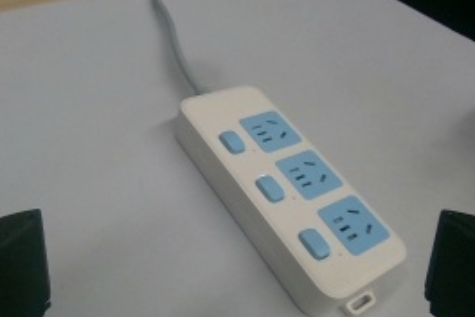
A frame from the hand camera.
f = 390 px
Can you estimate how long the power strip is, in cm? 17.6
